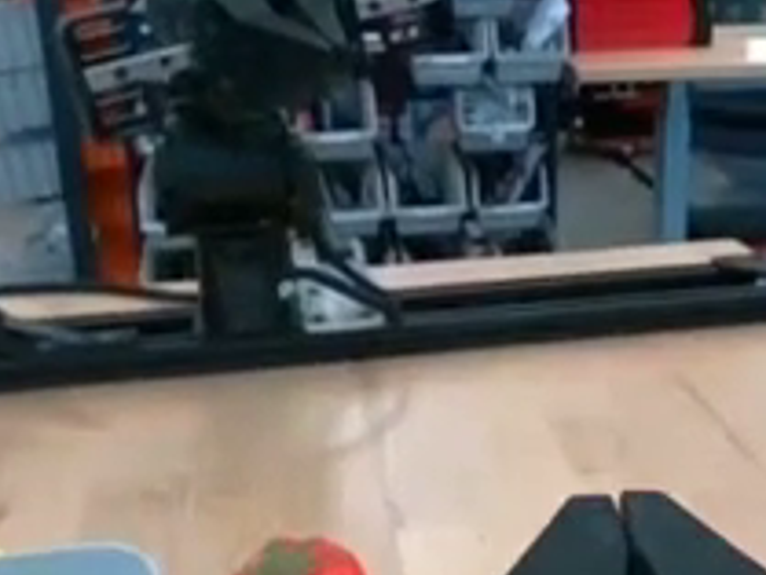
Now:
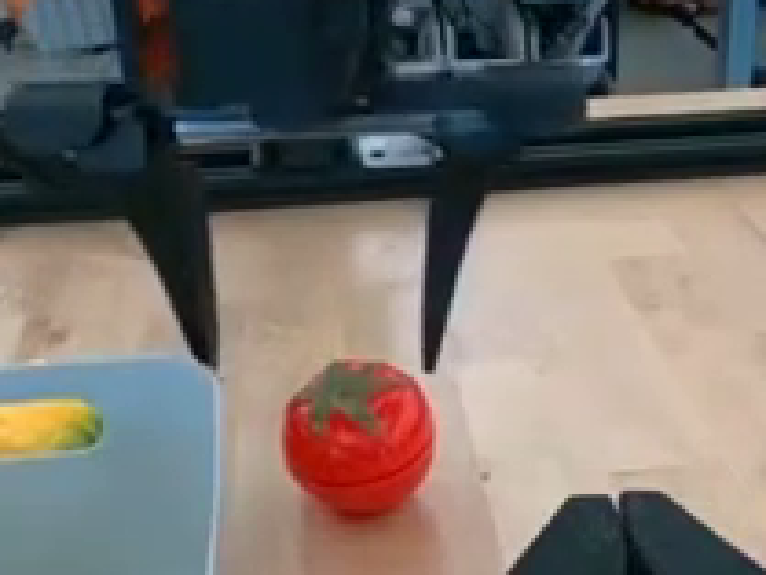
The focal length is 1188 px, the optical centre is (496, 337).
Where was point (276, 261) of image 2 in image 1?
[218, 430]
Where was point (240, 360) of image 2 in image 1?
[181, 534]
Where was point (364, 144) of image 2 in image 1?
[306, 308]
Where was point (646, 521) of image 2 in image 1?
on the gripper
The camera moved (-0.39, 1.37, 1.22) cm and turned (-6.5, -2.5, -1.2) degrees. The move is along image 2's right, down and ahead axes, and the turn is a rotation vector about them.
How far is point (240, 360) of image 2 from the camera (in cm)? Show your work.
Match in image 1: (181, 534)
Lens distortion: small
With the camera's turn undone = (181, 534) rotated by (6.5, 2.5, 1.2) degrees = (237, 390)
Disparity in y = 390 - 360 = 30 px
Pixels from centre = 390 - 337 = 53 px
Depth = (focal length × move down - pixels from centre × move ahead) / disparity = (1188 × 1.37 - 53 × 1.22) / 30 = (1627.56 - 64.66) / 30 = 1562.9 / 30 = 52.1 cm
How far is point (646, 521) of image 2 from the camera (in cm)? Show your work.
Match in image 1: it moves with the camera, so can't triangulate
Estimated depth ≈ 9.7 cm
